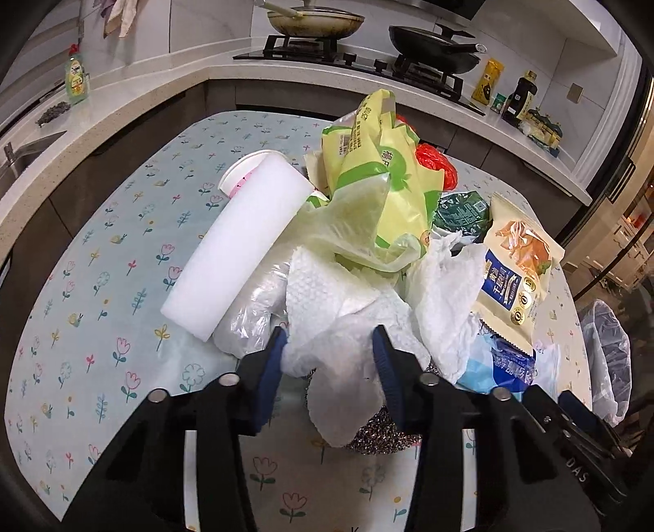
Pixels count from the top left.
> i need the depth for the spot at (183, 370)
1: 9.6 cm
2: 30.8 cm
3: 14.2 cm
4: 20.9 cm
3: 14.2 cm
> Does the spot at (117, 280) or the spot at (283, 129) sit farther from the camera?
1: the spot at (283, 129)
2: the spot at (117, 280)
1: the spot at (283, 129)
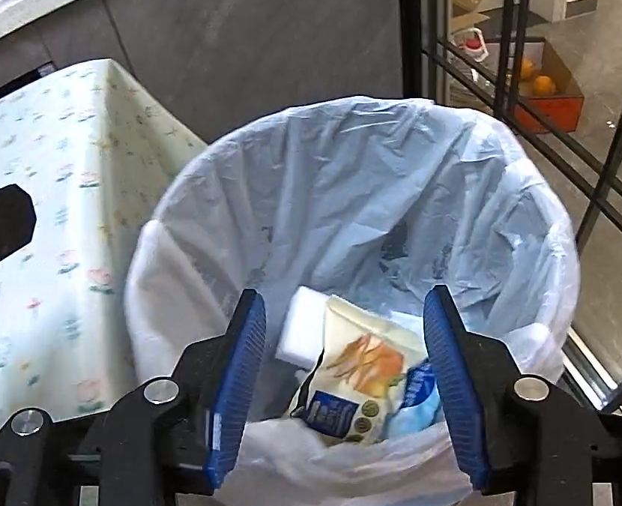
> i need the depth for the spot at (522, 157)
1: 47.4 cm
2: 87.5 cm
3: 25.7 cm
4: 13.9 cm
3: 25.7 cm
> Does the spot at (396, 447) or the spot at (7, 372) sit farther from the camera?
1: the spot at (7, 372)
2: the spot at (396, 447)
1: the spot at (7, 372)
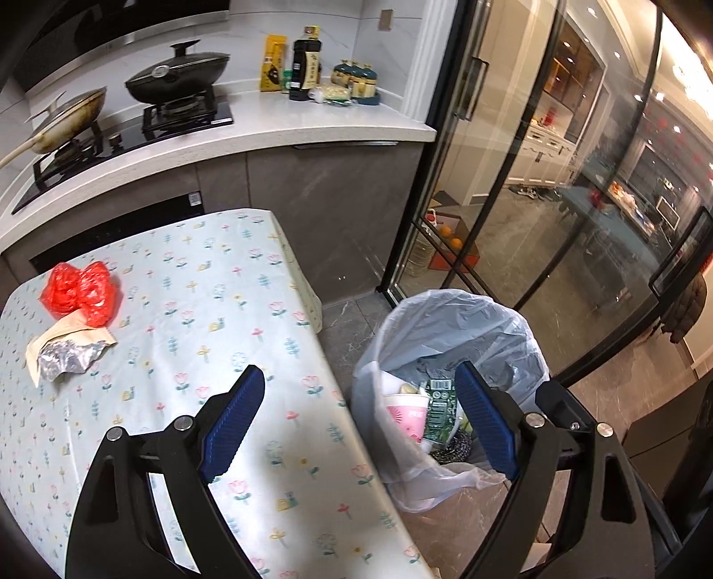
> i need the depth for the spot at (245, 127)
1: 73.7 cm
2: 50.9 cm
2: 50.9 cm
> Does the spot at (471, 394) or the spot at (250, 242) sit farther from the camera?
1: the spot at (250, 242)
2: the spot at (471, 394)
1: the spot at (250, 242)
